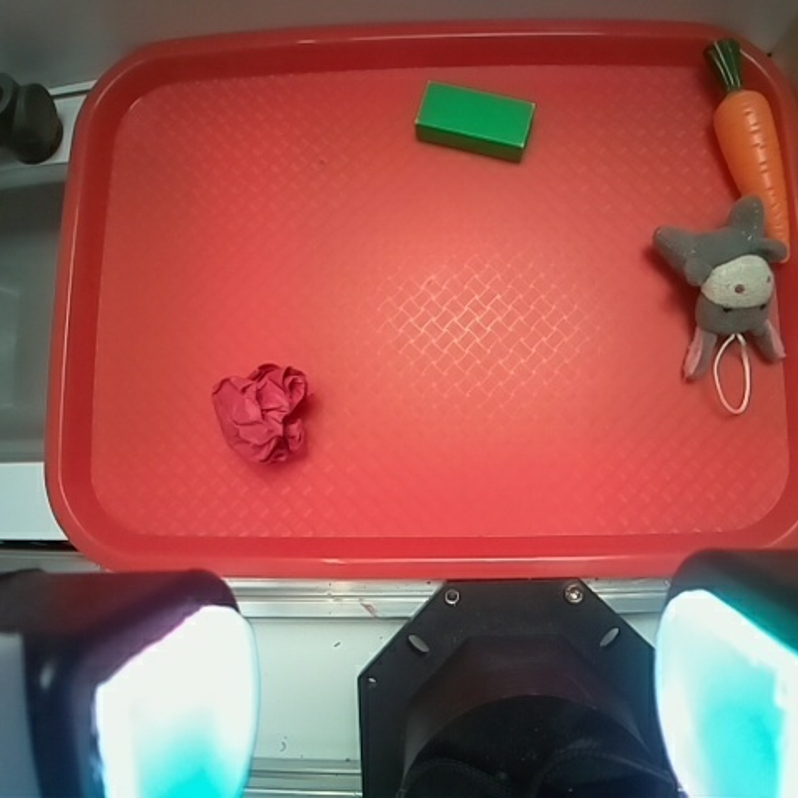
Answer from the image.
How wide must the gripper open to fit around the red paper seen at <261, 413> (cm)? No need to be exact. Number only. 5
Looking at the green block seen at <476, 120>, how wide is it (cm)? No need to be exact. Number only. 4
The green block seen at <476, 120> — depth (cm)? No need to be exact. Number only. 33
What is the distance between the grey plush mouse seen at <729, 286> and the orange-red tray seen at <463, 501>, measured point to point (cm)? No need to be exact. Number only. 19
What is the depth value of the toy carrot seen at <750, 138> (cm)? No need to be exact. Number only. 31
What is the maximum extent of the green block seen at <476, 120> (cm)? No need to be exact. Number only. 7
